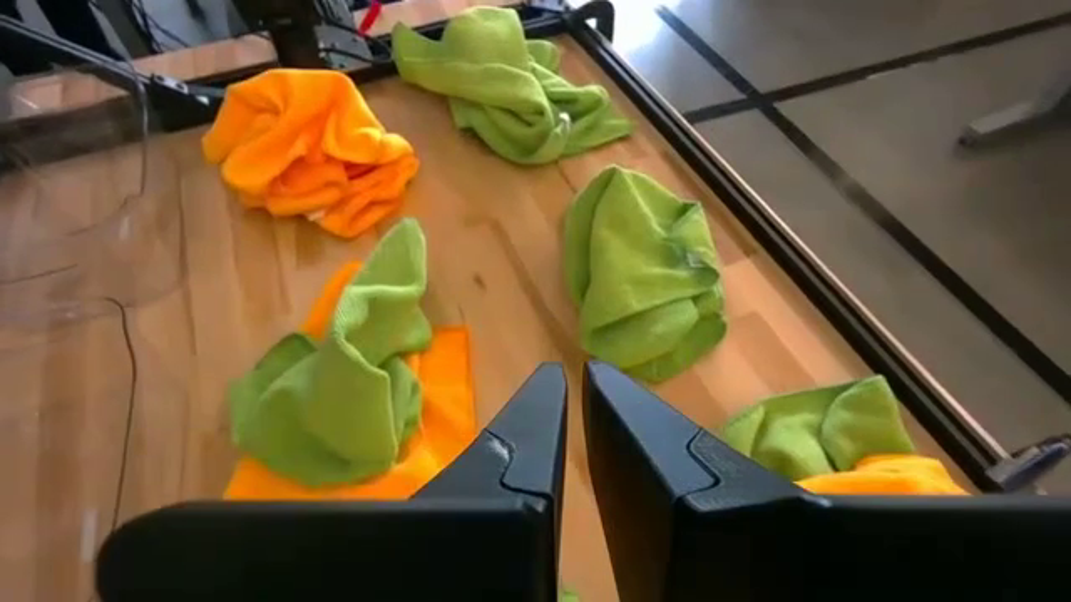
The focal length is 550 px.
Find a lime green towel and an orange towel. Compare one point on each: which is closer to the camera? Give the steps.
Lime green towel: at (641, 258), depth ≈ 48.4 cm
Orange towel: at (318, 166), depth ≈ 54.7 cm
Depths: 48.4 < 54.7
Answer: lime green towel
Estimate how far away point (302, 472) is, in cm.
38.0
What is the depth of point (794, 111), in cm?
204.8
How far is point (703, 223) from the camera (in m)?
0.509
